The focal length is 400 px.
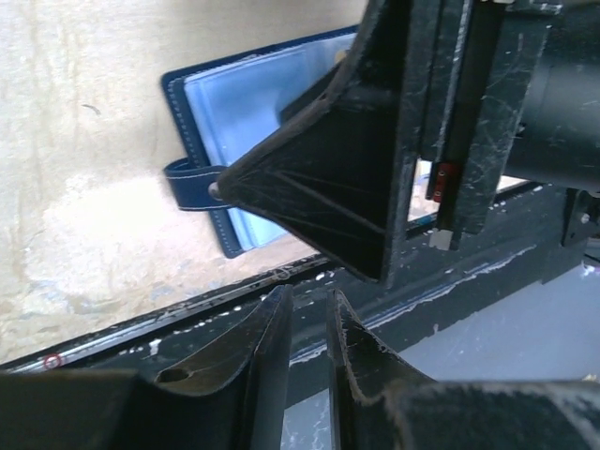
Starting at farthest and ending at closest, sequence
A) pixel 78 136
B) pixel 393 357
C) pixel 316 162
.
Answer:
1. pixel 78 136
2. pixel 316 162
3. pixel 393 357

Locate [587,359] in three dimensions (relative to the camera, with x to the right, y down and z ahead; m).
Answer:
(0.433, 0.203, 0.568)

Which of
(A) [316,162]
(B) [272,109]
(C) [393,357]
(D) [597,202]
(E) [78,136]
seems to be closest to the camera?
(C) [393,357]

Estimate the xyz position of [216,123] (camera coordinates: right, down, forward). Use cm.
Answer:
(-3.9, -4.8, 19.5)

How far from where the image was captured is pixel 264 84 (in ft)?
0.648

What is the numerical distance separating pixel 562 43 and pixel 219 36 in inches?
5.67

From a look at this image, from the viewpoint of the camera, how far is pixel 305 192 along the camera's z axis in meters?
0.141

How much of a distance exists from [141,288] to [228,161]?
0.087 m

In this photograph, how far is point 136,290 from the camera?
226mm

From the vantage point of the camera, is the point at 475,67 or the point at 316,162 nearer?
the point at 475,67

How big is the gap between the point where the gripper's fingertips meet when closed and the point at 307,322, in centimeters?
14.7

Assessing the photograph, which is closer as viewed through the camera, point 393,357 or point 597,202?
point 393,357

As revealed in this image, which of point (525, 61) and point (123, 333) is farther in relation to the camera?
point (123, 333)

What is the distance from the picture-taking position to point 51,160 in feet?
0.598

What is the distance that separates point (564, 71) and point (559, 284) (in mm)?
410

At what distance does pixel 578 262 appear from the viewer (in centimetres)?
42.2

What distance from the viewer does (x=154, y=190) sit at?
207mm

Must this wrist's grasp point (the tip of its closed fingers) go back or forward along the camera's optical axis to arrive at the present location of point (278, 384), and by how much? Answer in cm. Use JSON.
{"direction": "back", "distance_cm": 5.2}

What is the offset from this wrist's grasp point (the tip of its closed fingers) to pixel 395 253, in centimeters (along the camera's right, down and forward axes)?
(2.6, -1.7, -2.3)

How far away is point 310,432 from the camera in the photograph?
341mm

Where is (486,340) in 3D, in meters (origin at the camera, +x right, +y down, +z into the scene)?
(0.196, 0.122, 0.407)

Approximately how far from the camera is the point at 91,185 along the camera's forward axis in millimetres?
193

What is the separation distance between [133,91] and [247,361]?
14.9cm

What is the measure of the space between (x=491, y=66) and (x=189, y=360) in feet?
0.300

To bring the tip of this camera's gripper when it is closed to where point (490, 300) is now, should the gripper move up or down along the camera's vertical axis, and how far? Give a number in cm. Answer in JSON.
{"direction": "down", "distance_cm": 4.8}

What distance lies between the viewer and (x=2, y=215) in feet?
0.604

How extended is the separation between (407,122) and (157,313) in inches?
7.68
